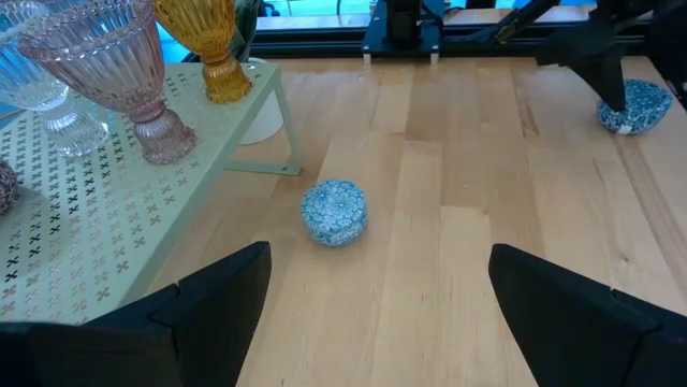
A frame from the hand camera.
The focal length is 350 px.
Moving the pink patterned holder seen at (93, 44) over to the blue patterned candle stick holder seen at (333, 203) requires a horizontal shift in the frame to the right.
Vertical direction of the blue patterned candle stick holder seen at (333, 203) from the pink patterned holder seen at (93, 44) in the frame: down
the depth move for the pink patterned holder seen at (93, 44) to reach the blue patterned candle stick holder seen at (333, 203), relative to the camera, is farther
